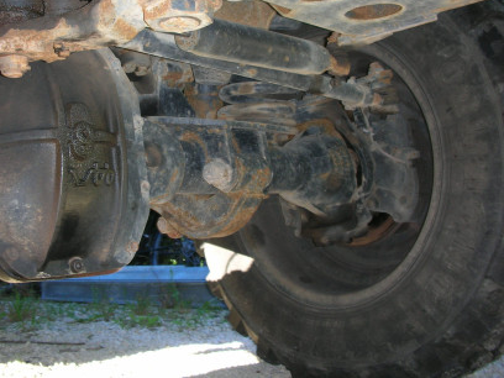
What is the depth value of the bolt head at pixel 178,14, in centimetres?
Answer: Looks like 67.8 centimetres.
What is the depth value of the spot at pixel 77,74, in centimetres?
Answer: Looks like 89.7 centimetres.
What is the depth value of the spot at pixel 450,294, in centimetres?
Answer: Looks like 101.4 centimetres.
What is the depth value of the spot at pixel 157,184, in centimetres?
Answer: Looks like 98.5 centimetres.
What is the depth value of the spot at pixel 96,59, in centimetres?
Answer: Looks like 93.0 centimetres.
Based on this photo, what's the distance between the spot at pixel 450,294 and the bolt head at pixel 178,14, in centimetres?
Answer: That's roughly 54.8 centimetres.
